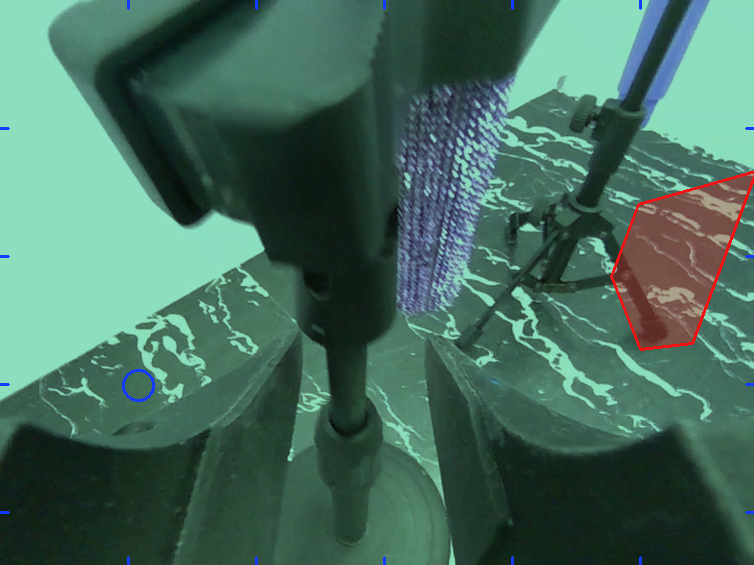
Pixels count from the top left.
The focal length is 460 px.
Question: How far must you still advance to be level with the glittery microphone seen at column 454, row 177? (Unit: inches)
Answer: 0.3 inches

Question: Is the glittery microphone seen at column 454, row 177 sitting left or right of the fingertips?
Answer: right

